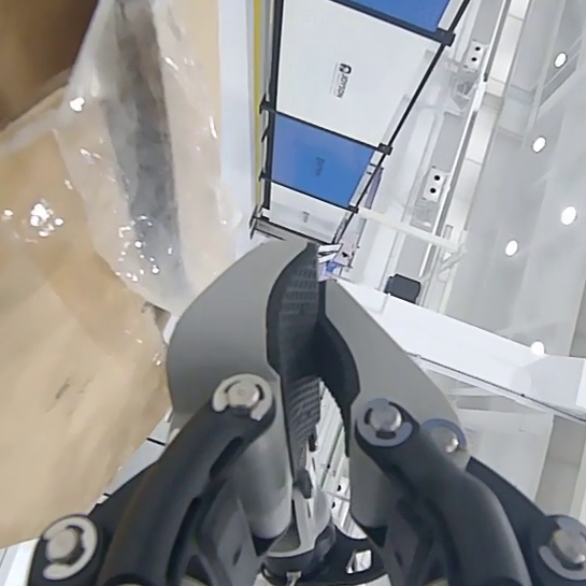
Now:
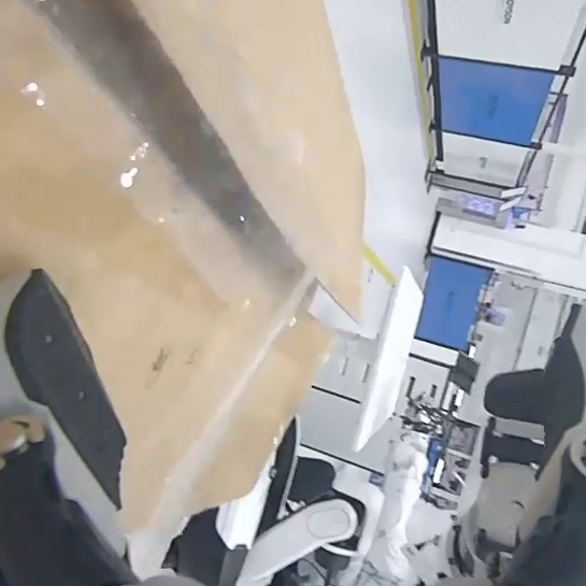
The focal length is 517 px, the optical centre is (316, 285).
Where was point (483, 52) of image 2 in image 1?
[315, 117]
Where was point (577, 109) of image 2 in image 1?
[390, 182]
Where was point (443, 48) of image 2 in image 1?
[280, 106]
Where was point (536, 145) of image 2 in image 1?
[353, 209]
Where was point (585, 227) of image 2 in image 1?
[387, 287]
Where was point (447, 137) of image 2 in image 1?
[275, 187]
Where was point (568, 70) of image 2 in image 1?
[385, 148]
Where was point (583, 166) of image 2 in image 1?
[390, 233]
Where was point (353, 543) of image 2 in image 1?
out of view
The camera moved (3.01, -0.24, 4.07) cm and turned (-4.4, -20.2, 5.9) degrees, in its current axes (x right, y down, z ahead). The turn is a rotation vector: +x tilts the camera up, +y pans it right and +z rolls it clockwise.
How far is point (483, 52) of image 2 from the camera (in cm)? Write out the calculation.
In image 1: (315, 117)
Lens distortion: small
With the camera's turn undone = (315, 117) rotated by (4.4, 20.2, -5.9) degrees = (486, 51)
Parallax in x = 486 - 483 = 3 px, too small to triangulate
Depth by eye ≈ 380.9 cm
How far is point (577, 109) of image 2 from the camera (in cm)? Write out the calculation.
In image 1: (390, 182)
Lens distortion: small
With the camera's turn undone = (390, 182) rotated by (4.4, 20.2, -5.9) degrees = (583, 106)
Parallax in x = 583 - 577 = 6 px, too small to triangulate
Depth by eye ≈ 754.2 cm
